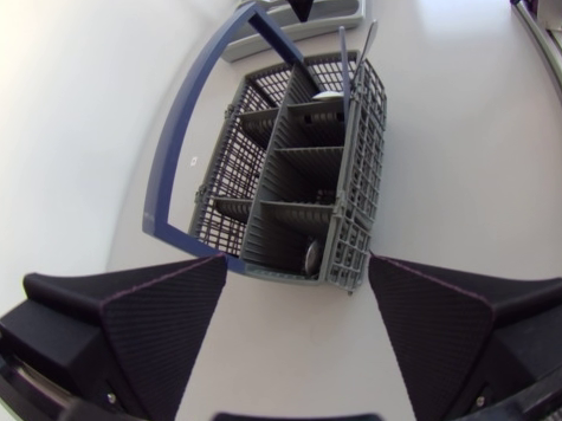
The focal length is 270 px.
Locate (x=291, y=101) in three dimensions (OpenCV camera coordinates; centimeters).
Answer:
(1.0, -11.2, 25.8)

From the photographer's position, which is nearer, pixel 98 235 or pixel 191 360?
pixel 191 360

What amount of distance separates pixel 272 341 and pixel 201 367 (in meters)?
0.140

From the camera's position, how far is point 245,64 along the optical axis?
523 mm

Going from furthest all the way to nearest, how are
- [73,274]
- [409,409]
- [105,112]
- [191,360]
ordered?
[105,112], [73,274], [409,409], [191,360]

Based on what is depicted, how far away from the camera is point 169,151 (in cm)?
14.4

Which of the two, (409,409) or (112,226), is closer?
(409,409)

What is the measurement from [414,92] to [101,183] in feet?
2.295

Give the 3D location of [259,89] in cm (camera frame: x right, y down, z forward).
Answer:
(-2.8, -15.0, 30.9)

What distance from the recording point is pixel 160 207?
0.142 m

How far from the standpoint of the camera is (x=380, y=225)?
0.281 metres

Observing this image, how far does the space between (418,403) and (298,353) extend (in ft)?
0.806

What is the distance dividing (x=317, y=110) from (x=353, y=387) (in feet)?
0.962

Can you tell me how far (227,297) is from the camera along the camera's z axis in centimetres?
35.7

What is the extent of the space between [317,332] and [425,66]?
1.243 ft

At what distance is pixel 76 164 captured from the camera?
50.8 cm

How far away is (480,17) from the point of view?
26.3 centimetres

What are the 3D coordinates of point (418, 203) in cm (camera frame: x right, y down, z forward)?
(14.8, -0.5, 26.4)

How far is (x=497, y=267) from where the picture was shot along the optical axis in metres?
0.199

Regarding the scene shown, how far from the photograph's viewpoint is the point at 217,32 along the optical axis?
0.563ft

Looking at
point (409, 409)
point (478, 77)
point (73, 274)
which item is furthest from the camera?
point (73, 274)

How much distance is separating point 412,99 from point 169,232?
322 millimetres

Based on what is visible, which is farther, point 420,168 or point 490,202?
point 420,168
